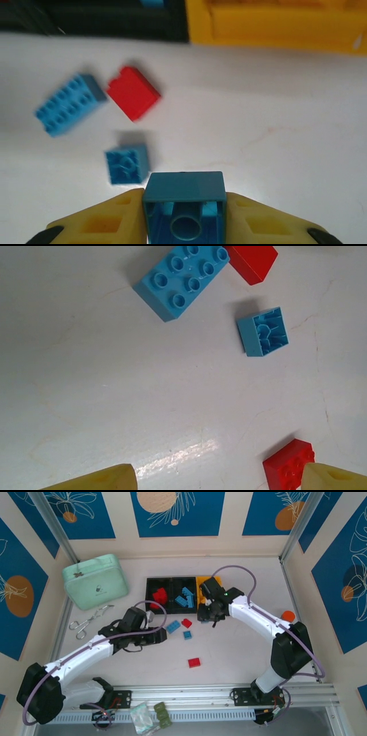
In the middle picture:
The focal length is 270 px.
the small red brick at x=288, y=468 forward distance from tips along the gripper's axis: 4.4in
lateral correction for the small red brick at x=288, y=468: right
